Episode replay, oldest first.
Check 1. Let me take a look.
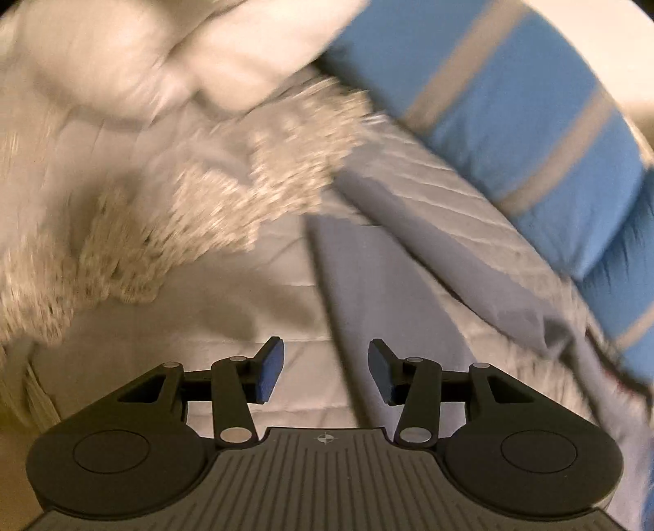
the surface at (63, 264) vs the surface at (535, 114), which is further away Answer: the surface at (535, 114)
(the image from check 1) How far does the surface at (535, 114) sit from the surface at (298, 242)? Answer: 39.4cm
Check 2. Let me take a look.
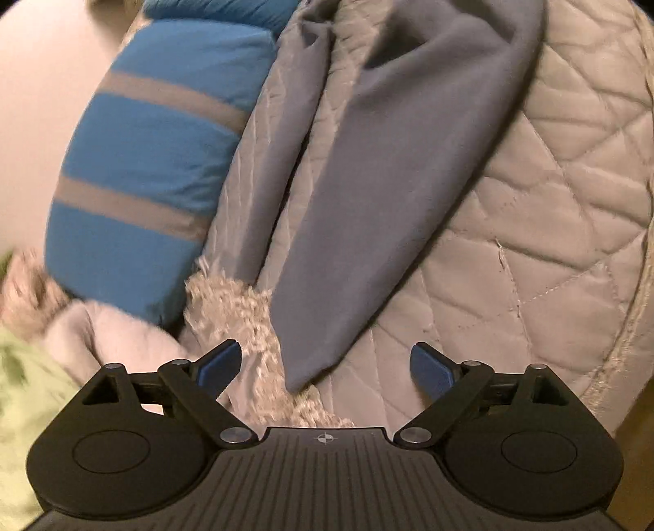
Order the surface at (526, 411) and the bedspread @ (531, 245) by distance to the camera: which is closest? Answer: the surface at (526, 411)
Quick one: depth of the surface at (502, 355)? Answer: 12.2cm
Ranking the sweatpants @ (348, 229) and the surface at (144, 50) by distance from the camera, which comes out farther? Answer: the surface at (144, 50)
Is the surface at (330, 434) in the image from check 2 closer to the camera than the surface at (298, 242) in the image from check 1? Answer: yes
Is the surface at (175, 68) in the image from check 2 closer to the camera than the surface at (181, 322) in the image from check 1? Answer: no
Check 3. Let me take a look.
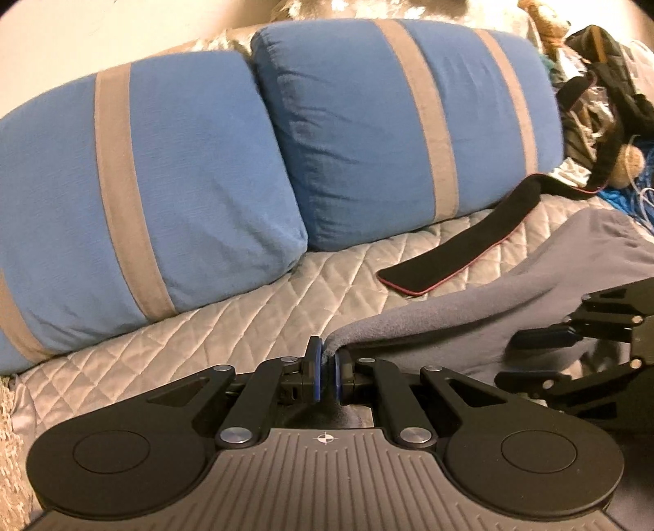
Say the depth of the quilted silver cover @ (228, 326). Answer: 31.3cm
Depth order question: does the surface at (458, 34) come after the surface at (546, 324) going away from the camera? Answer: yes
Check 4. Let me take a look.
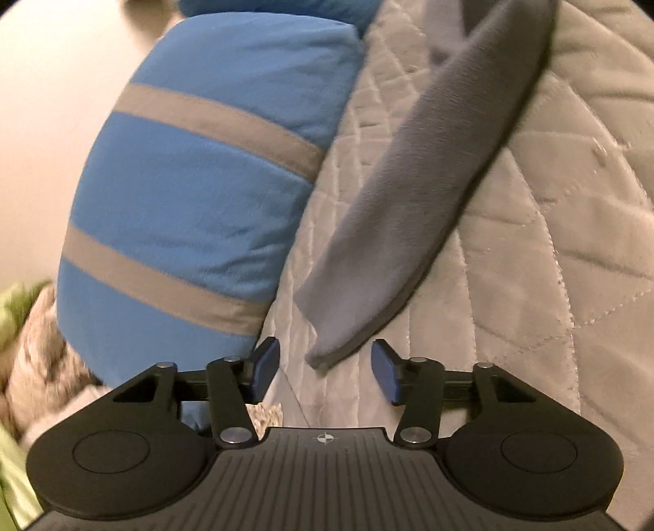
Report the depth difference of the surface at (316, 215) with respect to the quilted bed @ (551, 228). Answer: 23.2cm
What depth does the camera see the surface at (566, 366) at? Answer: 7.0cm
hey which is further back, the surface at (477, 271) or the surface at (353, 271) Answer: the surface at (353, 271)
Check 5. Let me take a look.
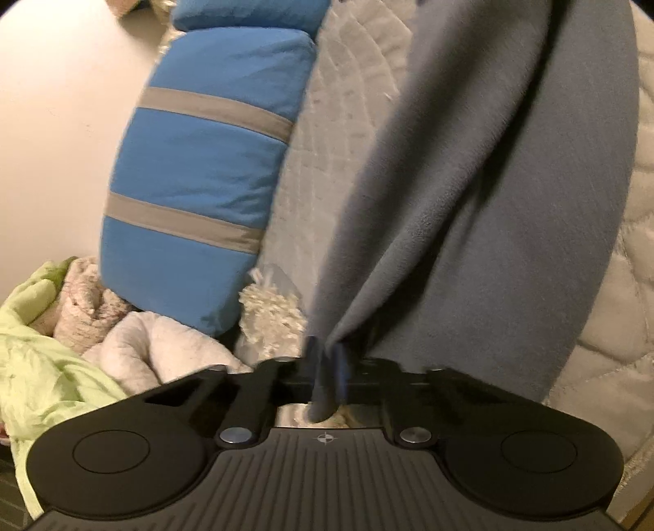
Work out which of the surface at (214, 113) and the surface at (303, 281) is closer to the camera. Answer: the surface at (303, 281)
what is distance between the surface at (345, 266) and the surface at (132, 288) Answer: 51.8cm
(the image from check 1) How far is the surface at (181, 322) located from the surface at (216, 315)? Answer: 2.6cm
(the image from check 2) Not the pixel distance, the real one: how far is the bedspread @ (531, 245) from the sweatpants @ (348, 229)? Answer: 12.2cm
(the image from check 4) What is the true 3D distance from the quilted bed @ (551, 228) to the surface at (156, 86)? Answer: 42.5cm
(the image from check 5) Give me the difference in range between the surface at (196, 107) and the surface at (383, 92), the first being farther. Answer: 20.7cm
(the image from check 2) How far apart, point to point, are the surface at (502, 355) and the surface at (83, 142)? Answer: 63.4cm
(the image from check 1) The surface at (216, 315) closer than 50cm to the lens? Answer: yes
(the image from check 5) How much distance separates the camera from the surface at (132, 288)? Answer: 51.2cm
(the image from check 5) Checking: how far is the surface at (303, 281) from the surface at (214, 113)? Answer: 34.3cm
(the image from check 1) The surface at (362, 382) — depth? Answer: 21.0cm
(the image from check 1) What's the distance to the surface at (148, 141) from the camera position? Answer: 26.5cm
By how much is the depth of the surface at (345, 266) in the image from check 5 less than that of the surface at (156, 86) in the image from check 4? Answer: 11.9cm
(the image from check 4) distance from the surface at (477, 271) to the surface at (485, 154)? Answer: 5.3cm
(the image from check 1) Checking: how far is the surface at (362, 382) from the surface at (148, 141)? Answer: 31.4cm
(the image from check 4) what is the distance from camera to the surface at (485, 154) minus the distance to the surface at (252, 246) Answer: -21.8cm
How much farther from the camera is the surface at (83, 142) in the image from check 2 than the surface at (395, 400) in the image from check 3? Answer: 30.1cm
